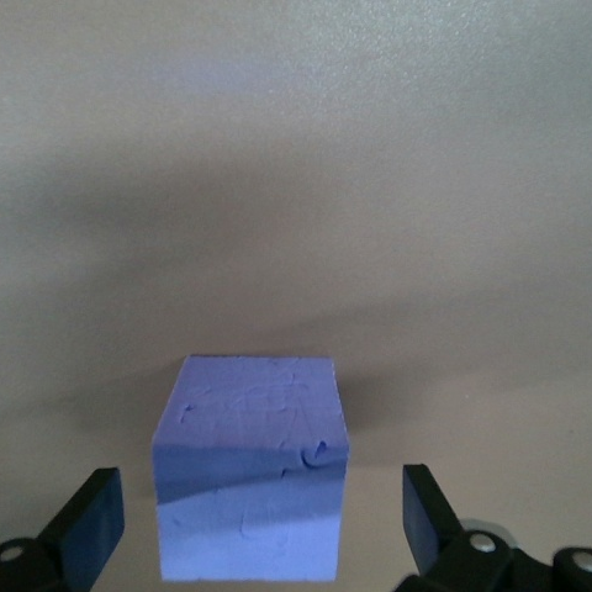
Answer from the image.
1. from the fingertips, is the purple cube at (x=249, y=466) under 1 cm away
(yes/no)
No.
